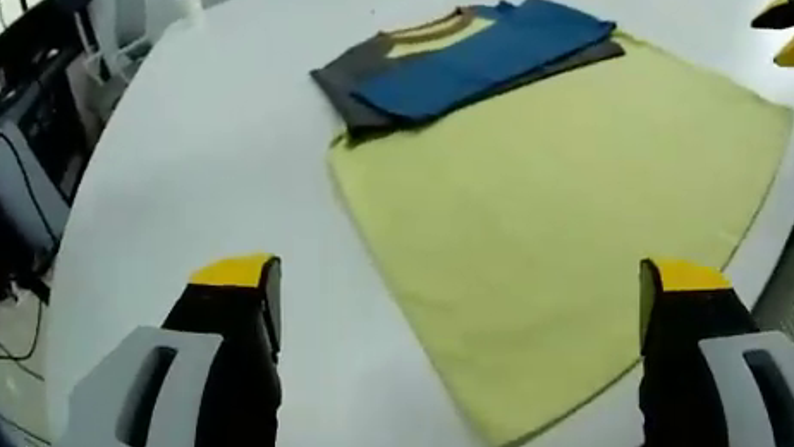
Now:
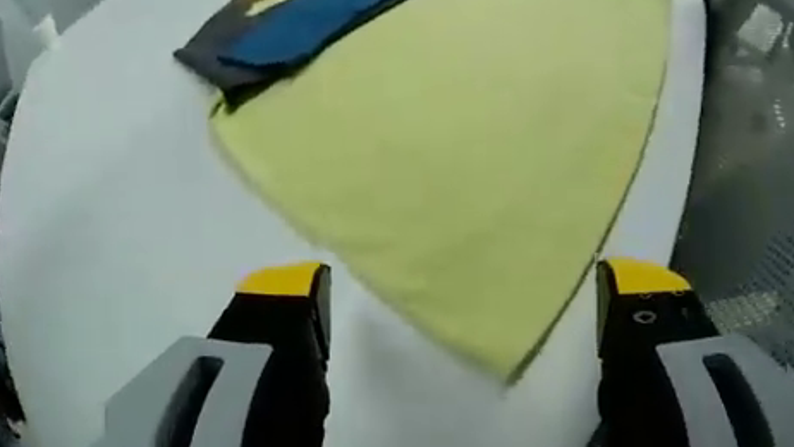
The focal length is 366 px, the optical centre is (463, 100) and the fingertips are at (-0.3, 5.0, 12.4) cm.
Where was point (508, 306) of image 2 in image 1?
[531, 393]
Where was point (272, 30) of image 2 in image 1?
[407, 79]
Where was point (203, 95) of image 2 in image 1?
[328, 123]
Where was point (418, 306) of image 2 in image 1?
[457, 373]
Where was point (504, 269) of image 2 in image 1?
[541, 362]
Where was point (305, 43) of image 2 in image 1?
[434, 102]
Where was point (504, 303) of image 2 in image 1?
[528, 390]
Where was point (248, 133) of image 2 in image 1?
[361, 172]
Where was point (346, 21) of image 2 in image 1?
[478, 89]
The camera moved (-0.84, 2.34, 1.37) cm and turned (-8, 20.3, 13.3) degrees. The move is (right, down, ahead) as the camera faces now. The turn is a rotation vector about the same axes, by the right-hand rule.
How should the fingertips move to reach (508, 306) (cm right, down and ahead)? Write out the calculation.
In image 1: (531, 393)
Lens distortion: too large to triangulate
Estimated depth ≈ 13.1 cm
Right of the camera ≈ 1.8 cm
Down from the camera ≈ 8.4 cm
Offset = (right, down, depth) - fingertips = (1.8, 8.4, 13.1) - (-0.3, 5.0, 12.4) = (2.1, 3.4, 0.7) cm
If I closed now, would that point be between the fingertips? no
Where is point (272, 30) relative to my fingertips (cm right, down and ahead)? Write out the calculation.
In image 1: (407, 79)
Lens distortion: too large to triangulate
Estimated depth ≈ 29.0 cm
Right of the camera ≈ -17.1 cm
Down from the camera ≈ -6.3 cm
Offset = (right, down, depth) - fingertips = (-17.1, -6.3, 29.0) - (-0.3, 5.0, 12.4) = (-16.8, -11.3, 16.6) cm
If I closed now, would that point be between the fingertips? no
